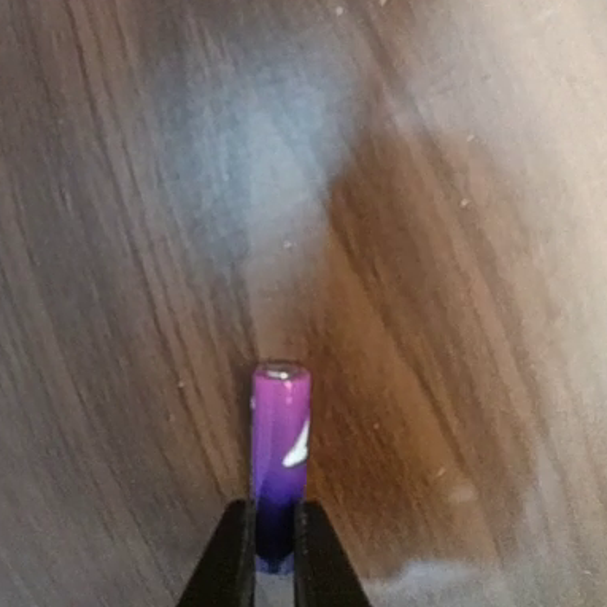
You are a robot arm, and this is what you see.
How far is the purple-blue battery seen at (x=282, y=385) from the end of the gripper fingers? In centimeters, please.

3 centimeters

